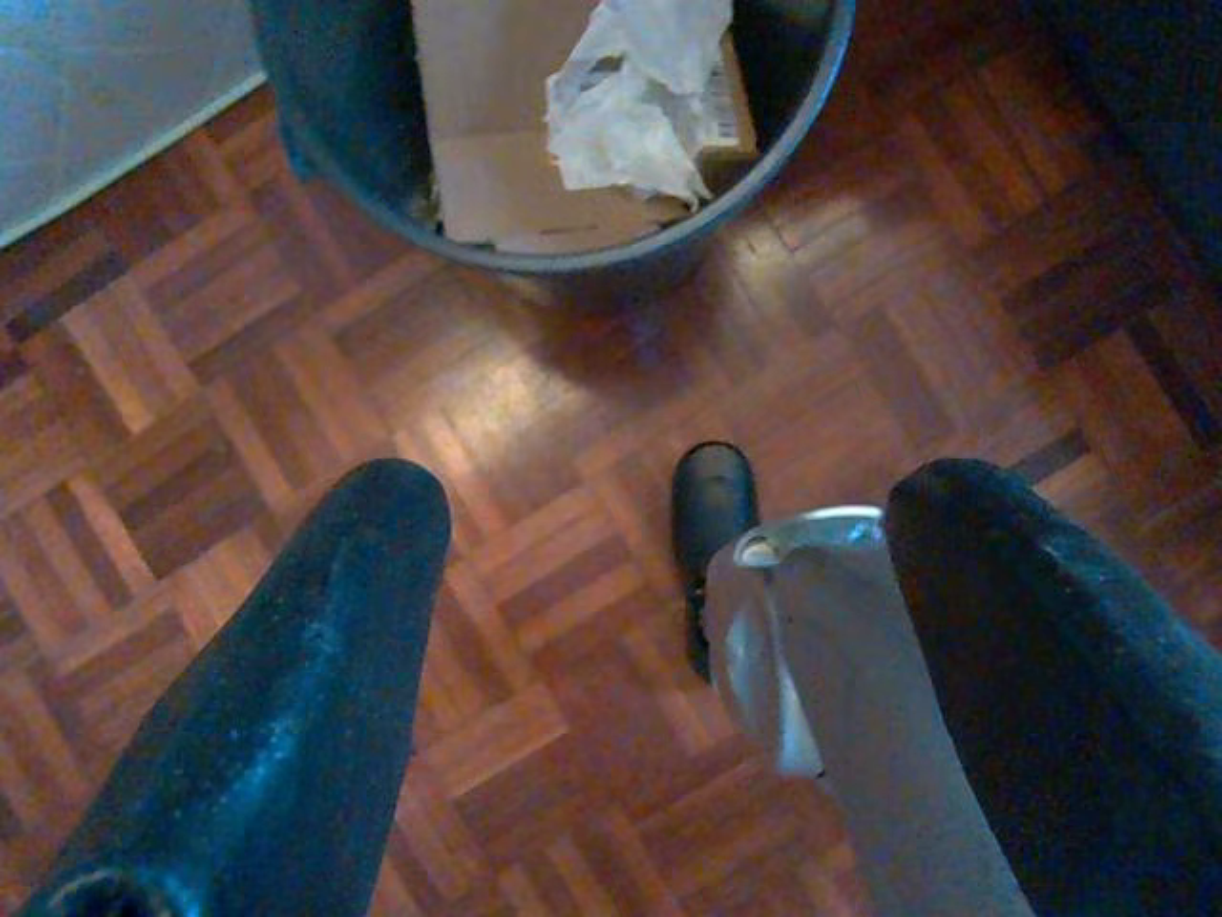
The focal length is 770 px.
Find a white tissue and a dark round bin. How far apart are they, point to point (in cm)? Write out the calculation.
White tissue: pixel (631, 119), depth ~ 48.7 cm
Dark round bin: pixel (337, 56), depth ~ 44.6 cm
Difference across the image ~ 17.4 cm
Depth difference = 48.7 - 44.6 = 4.1 cm
Straight-line distance = sqrt(difference across the image**2 + depth difference**2) = sqrt(17.4**2 + 4.1**2) = 17.9 cm
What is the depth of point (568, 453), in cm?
64.3
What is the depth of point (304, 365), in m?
0.65
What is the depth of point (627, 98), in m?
0.48
